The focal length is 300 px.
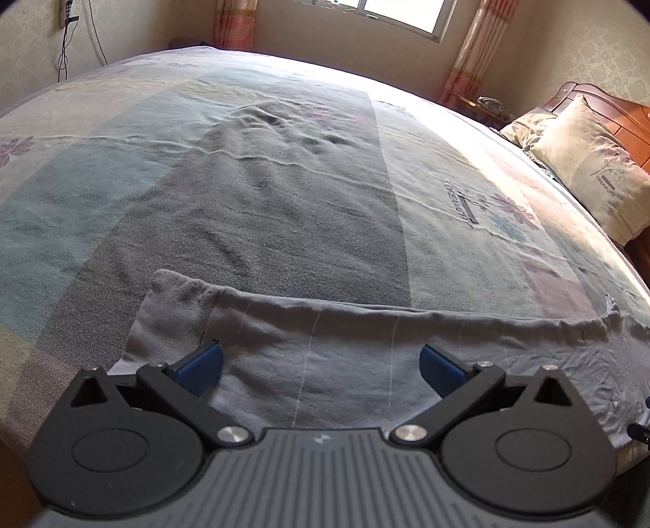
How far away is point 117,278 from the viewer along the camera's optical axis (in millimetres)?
170

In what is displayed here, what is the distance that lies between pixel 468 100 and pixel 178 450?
2165mm

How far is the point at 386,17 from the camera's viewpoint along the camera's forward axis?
1734 mm

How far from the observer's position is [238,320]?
16.0 cm

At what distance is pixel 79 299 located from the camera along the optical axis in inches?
5.92

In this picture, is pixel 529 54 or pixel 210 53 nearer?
pixel 210 53

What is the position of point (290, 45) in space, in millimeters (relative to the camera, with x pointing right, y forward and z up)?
(-252, 1918, 1839)

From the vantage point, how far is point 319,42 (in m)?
1.909

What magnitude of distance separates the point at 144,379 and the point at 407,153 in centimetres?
49.0

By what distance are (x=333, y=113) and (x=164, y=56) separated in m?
0.838

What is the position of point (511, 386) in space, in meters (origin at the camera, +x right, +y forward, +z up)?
(0.061, 0.078, -0.036)

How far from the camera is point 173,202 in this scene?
0.234 meters

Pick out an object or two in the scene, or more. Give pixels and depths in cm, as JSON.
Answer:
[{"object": "bed sheet", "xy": [284, 182], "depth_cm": 28.9}]

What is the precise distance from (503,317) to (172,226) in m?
0.281

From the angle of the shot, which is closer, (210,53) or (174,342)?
(174,342)

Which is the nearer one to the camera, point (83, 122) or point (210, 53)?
point (83, 122)

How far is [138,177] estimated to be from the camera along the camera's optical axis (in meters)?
0.247

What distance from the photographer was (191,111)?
38.6 centimetres
